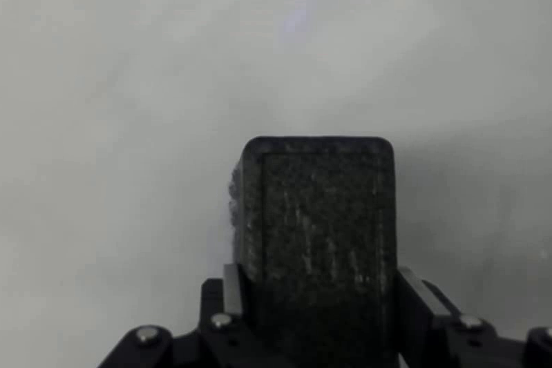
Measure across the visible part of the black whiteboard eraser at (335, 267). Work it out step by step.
Real size: about 5.1 cm
Endpoints: (242, 269), (395, 266)
Size in pixels = sqrt((395 - 242)^2 + (269 - 266)^2) = 153 px
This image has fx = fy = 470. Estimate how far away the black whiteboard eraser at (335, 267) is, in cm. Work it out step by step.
Depth = focal length * real size / size in pixels = 470 * 5.1 / 153 = 15.7 cm
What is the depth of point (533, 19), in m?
0.250
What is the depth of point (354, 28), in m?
0.230
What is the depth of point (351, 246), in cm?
15.7
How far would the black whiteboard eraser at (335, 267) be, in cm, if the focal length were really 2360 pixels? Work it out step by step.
Depth = focal length * real size / size in pixels = 2360 * 5.1 / 153 = 78.7 cm
